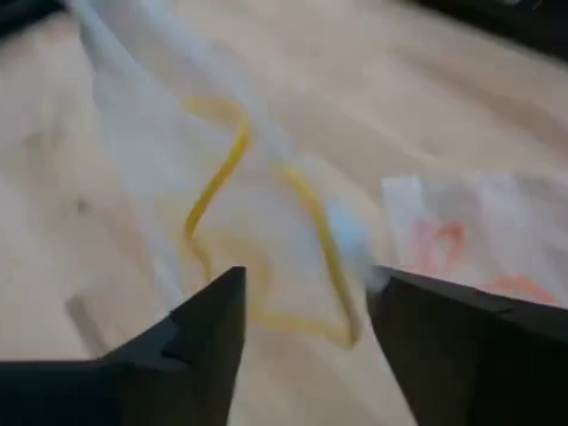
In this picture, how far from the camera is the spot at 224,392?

7.5 cm

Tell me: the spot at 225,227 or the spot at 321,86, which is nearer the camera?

the spot at 225,227

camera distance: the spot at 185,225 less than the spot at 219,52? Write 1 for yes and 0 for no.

1

